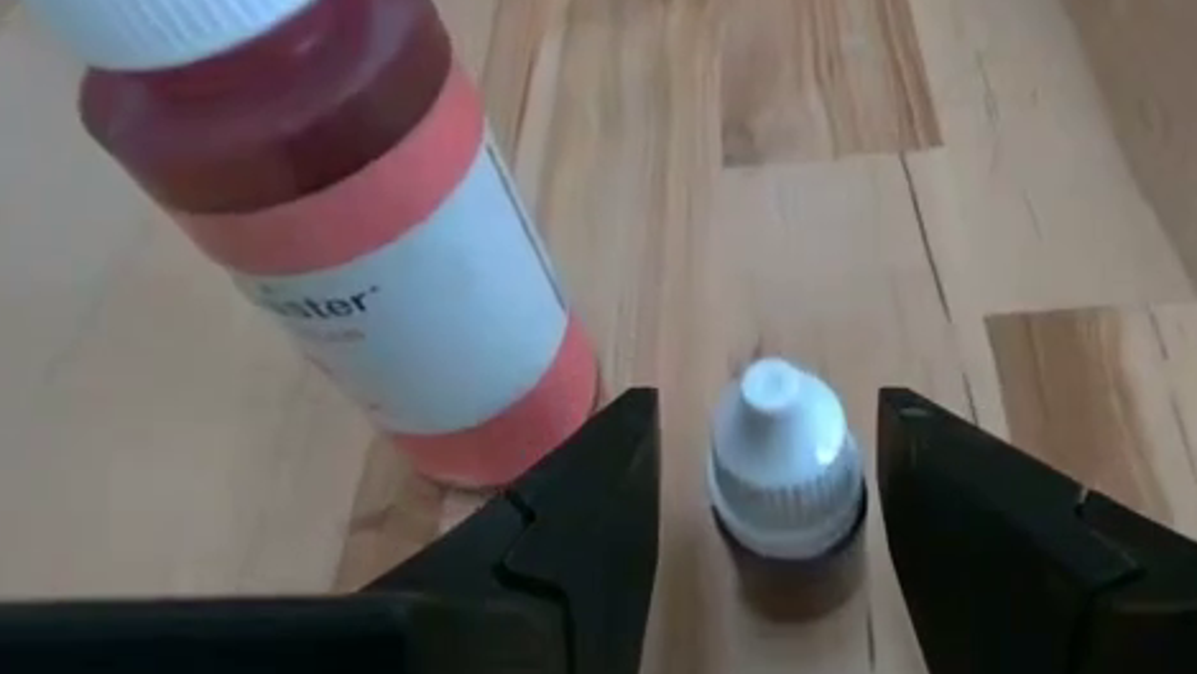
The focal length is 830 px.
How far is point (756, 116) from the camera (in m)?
0.173
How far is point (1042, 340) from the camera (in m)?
0.131
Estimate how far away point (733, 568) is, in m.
0.117
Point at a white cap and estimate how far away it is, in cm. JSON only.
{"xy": [782, 471], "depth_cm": 9.4}
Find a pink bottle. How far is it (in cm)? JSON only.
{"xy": [284, 108], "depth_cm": 7.2}
